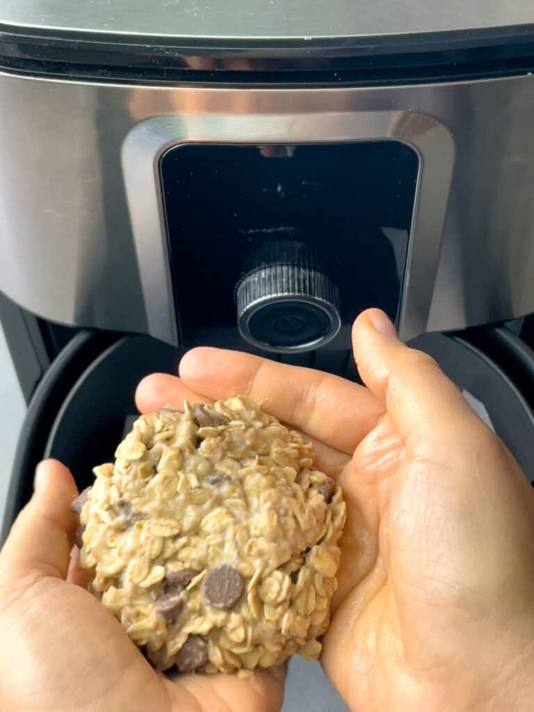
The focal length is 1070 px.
Would the chocolate chip at (223,587) make it through a 1 inch-wide passage? -> yes
Determine whether the raw oatmeal cookie is narrower than 7.9 inches. -> yes
In this picture, how far from the camera is the chocolate chip at (223,587)? -> 14.0 inches
Distance of the raw oatmeal cookie at (213,537) relative to the chocolate chip at (223,587)? -> 0.7 inches
